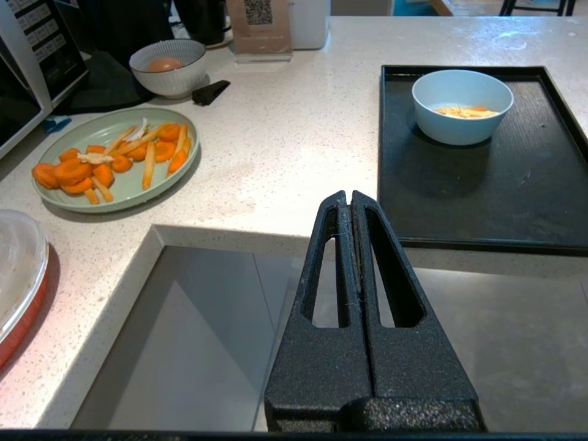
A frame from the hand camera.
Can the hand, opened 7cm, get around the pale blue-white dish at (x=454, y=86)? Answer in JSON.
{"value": false}
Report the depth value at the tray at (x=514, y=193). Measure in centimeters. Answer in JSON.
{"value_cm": 44.1}
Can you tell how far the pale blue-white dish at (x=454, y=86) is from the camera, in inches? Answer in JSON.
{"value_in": 21.0}
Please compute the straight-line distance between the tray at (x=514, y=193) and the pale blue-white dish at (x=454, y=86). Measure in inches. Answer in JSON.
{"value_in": 7.2}
